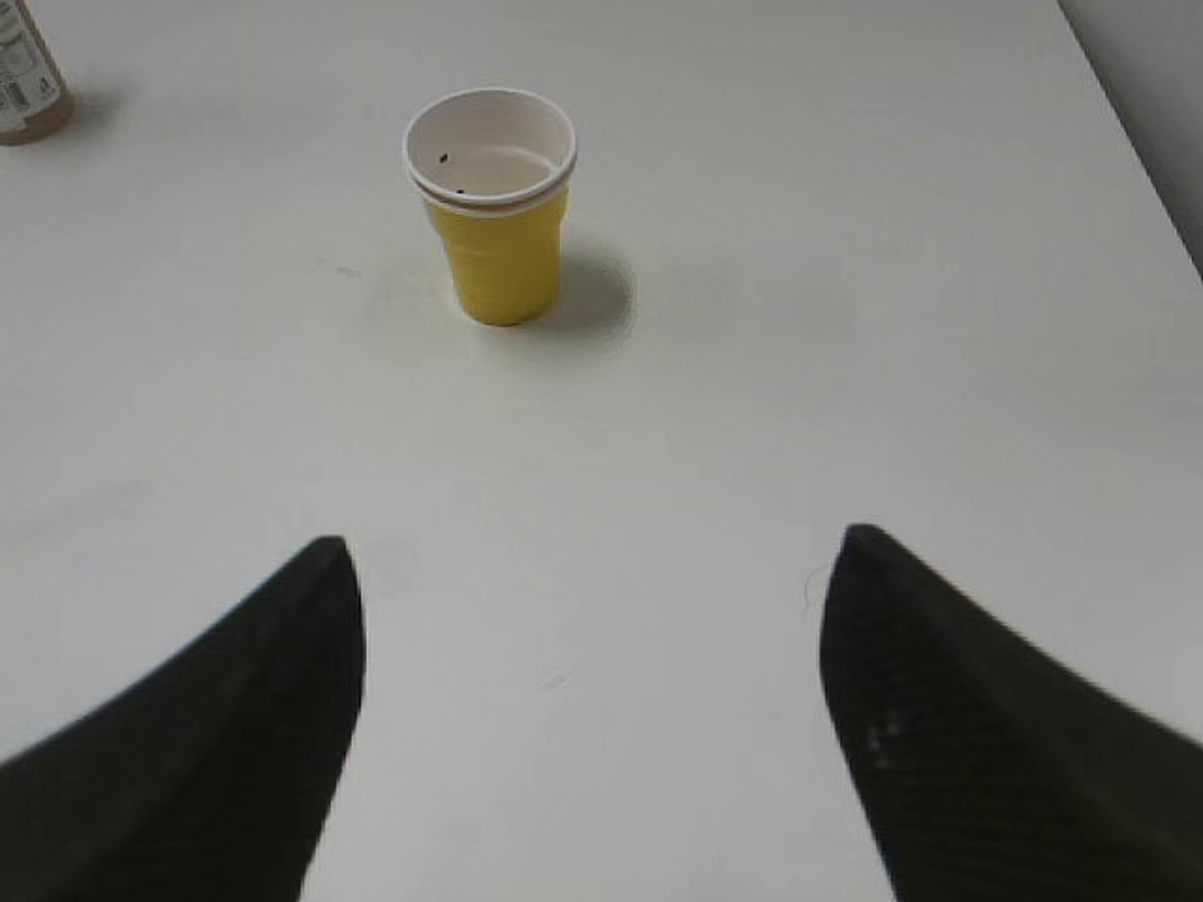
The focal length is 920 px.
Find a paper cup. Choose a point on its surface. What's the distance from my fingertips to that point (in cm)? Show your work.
Where the fingertips would meet: at (596, 610), depth ~ 12.1 cm
Paper cup: at (493, 207), depth ~ 35.4 cm
Forward = object depth - fingertip depth = 35.4 - 12.1 = 23.3 cm
Right of the fingertips ~ -4.2 cm
Down from the fingertips ~ -10.6 cm
Straight-line distance = sqrt(forward**2 + right**2 + down**2) = sqrt(23.3**2 + (-4.2)**2 + (-10.6)**2) = 25.9 cm
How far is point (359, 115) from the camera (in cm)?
51.5
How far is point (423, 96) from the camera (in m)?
0.525
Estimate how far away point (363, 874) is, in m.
0.290
